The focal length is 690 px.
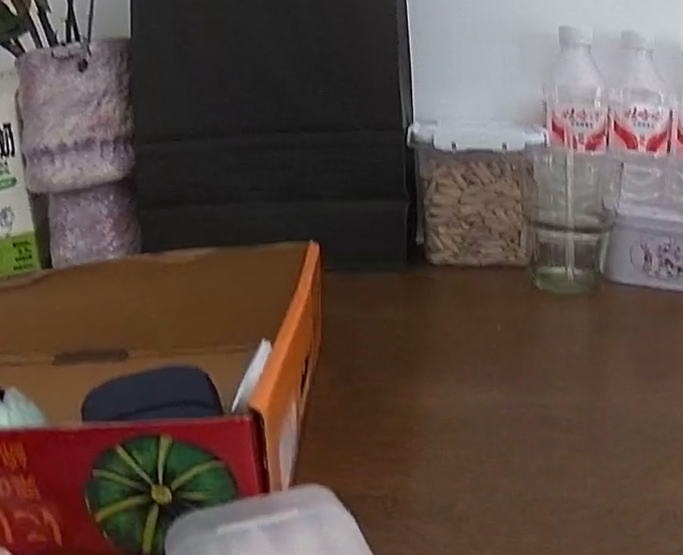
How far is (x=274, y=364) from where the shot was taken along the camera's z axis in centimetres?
26.0

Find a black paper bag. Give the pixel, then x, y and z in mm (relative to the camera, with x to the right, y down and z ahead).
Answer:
[270,88], at (-63, -172, 606)

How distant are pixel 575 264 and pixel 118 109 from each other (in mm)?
452

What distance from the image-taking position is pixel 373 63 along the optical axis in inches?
22.64

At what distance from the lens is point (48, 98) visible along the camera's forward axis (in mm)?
627

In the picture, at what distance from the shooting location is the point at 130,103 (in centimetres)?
67.0

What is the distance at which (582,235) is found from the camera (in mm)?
542

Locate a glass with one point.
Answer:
(567, 223)

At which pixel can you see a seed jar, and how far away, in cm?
(475, 195), 60.2 cm

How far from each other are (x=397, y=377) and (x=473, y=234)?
0.240 m

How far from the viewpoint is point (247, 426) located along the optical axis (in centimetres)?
22.3

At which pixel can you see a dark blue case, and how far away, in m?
[152, 395], 0.345 m

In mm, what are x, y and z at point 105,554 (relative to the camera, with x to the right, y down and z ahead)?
(-93, 104, 244)

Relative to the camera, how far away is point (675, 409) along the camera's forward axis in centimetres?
35.6

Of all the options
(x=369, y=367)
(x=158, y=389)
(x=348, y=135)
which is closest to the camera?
(x=158, y=389)

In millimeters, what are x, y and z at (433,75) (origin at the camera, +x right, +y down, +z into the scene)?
(89, -207, 679)

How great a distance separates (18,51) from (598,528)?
26.63 inches

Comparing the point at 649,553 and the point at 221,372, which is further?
the point at 221,372

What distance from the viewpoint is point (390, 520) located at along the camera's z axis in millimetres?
278

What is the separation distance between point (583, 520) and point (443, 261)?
381 mm

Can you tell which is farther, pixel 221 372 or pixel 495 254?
pixel 495 254
